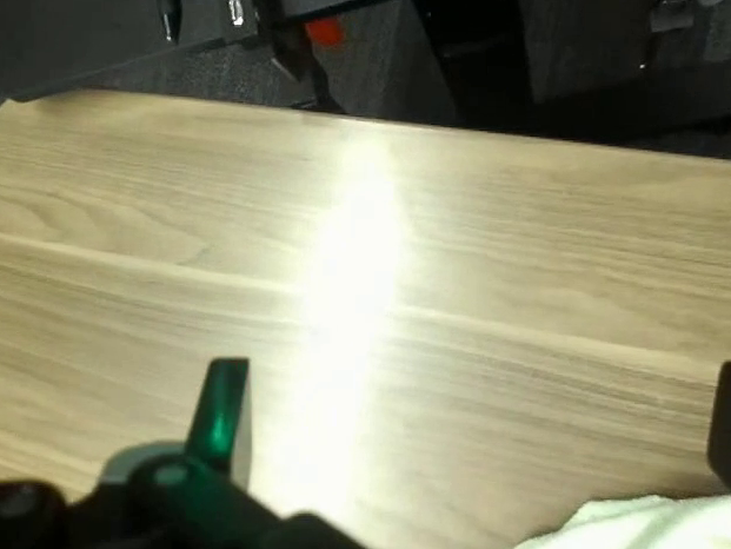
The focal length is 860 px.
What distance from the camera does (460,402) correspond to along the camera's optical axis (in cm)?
48.8

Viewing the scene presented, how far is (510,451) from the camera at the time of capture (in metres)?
0.479

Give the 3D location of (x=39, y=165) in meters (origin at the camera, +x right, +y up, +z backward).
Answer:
(-0.218, 0.073, -0.565)

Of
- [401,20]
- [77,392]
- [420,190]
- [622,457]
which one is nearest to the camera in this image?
[622,457]

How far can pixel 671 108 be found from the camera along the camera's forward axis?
3.740 ft

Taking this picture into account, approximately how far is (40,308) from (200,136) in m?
0.155

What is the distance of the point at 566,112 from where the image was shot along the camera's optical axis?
117.6 centimetres

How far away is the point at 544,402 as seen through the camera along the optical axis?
1.566 ft

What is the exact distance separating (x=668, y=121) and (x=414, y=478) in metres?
0.807

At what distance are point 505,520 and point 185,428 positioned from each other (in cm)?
19.7

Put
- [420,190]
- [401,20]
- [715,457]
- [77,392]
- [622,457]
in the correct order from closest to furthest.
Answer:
1. [715,457]
2. [622,457]
3. [420,190]
4. [77,392]
5. [401,20]

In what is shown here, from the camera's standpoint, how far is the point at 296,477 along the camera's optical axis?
506 millimetres

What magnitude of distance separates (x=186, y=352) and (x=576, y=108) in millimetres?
801

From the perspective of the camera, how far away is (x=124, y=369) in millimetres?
538

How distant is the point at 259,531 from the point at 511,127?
954mm

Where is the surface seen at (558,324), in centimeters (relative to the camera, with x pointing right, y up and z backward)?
(10.5, -2.7, -47.9)

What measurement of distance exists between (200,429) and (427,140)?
0.396 m

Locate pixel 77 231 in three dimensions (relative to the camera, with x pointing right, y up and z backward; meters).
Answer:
(-0.188, 0.028, -0.554)

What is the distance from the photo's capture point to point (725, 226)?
464 mm

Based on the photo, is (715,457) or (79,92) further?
(79,92)

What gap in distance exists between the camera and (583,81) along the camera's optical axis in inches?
47.44

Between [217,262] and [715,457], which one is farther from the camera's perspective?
[217,262]

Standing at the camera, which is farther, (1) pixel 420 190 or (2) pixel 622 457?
(1) pixel 420 190
